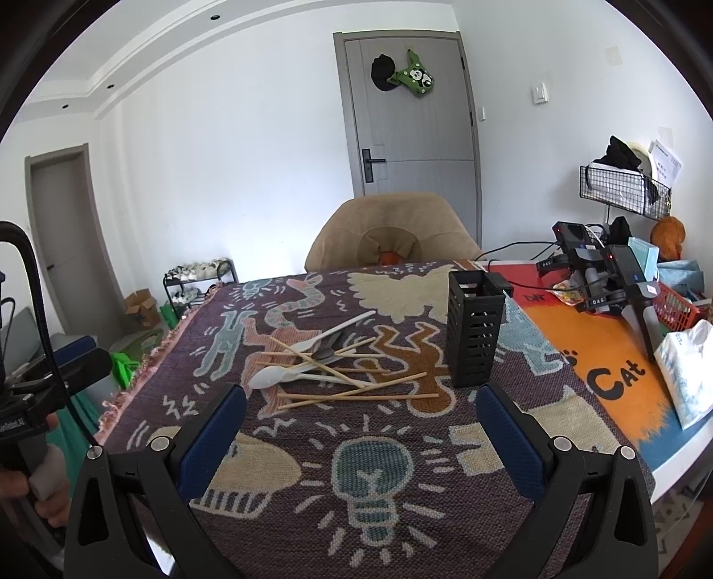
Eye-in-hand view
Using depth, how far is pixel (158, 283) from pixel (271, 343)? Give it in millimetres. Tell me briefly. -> Roughly 2441 mm.
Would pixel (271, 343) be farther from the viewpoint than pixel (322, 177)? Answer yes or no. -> No.
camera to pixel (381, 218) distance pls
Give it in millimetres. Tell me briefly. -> Looks like 856 mm.
